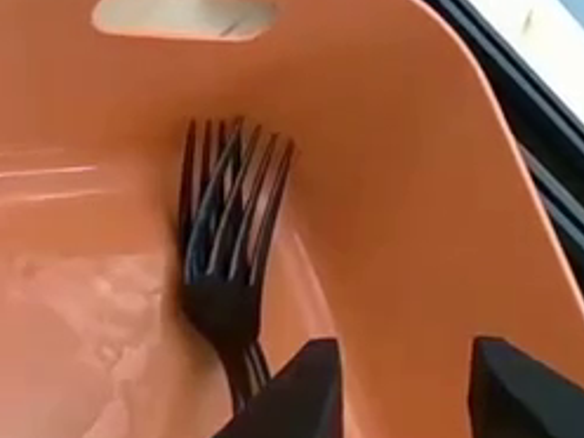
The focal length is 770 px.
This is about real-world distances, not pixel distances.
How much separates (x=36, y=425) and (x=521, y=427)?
5.03 inches

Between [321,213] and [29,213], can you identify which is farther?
[321,213]

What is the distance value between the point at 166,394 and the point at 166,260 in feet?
0.123

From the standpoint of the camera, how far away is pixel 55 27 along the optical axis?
0.517 ft

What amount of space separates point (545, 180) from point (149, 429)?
21.7 centimetres

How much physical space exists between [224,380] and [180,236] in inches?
1.64

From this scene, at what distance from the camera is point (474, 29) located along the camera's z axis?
0.336 meters

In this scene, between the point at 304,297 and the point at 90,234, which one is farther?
the point at 304,297

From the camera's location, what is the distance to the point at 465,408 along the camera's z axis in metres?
0.205

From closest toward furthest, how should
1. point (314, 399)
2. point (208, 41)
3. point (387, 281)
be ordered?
point (314, 399) → point (208, 41) → point (387, 281)

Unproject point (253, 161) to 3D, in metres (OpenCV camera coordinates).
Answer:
(-0.011, -0.016, 0.224)

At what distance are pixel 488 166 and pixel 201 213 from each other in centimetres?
7.8

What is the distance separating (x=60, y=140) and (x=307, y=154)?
0.070 m

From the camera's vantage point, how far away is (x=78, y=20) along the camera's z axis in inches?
6.27

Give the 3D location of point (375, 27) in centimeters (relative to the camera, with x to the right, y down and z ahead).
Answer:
(2.2, -4.9, 19.9)

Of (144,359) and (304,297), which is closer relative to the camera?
(144,359)

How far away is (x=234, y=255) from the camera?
0.214 metres

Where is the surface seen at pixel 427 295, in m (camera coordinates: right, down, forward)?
(0.038, 0.021, 0.209)

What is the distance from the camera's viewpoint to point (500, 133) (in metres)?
0.194

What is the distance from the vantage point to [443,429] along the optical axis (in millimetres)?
211

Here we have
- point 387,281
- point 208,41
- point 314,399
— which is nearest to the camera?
point 314,399

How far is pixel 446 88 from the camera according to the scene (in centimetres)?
20.0

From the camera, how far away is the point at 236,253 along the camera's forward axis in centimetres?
21.4
